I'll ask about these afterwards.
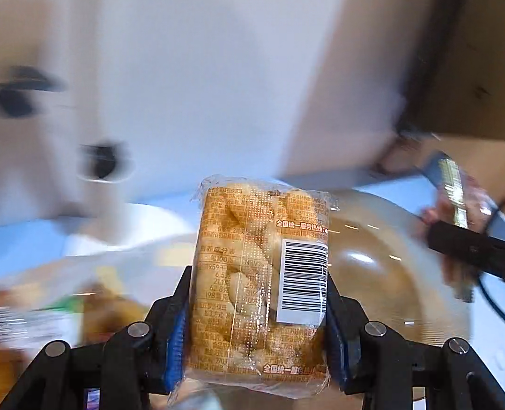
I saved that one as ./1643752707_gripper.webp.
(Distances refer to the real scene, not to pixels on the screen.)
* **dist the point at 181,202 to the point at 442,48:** 40 centimetres
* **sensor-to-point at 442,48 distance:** 26 centimetres
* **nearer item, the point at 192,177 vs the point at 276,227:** The point at 276,227
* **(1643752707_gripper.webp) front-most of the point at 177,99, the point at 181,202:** The point at 177,99
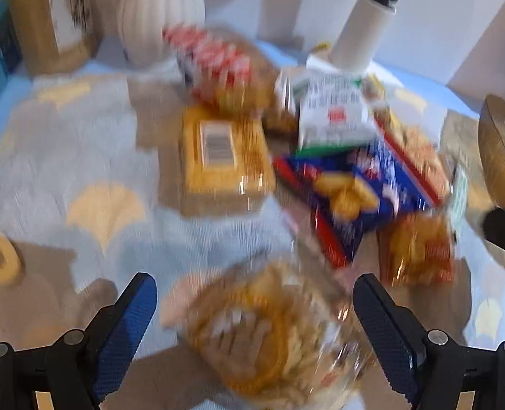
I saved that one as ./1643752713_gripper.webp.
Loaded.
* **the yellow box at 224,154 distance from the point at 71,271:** 12 centimetres
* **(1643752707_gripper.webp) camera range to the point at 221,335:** 8 centimetres
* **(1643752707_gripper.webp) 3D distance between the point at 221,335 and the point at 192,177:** 32 centimetres
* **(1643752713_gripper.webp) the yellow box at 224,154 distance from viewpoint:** 17 centimetres
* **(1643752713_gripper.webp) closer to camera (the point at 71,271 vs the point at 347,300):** The point at 71,271
